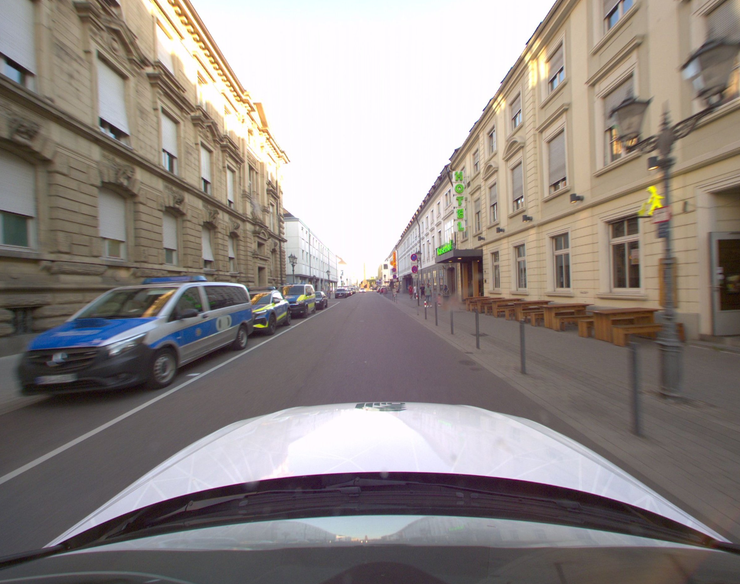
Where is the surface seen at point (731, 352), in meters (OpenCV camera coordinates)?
(7.08, 1.17, 5.83)

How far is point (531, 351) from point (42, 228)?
14736 mm

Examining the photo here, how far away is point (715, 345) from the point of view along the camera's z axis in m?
6.22

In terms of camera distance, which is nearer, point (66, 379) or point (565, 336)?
point (66, 379)

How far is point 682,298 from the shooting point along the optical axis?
282 inches

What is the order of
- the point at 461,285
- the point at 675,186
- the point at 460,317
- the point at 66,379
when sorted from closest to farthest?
the point at 66,379 → the point at 675,186 → the point at 460,317 → the point at 461,285

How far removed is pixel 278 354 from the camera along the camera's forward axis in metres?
7.43

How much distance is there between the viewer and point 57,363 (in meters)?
4.63

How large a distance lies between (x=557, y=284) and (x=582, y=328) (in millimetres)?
3242

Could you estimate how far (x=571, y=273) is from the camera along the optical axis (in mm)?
11097

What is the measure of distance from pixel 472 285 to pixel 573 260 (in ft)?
45.0

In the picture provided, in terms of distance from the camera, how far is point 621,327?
703 cm

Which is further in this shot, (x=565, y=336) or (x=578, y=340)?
(x=565, y=336)

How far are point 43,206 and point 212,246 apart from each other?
10.5 metres

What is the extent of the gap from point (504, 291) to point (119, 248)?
18409 mm

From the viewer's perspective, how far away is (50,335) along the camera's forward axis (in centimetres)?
480

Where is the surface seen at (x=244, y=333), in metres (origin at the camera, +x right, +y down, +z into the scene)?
(-3.52, 1.14, 8.65)

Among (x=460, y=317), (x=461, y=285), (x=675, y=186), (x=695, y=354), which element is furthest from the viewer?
(x=461, y=285)

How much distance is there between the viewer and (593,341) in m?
7.66

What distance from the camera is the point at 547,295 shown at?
41.8ft

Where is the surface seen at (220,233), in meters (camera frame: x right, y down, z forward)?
(-10.12, -3.93, 20.89)

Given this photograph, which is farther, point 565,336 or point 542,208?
point 542,208

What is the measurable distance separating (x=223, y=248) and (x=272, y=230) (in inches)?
508
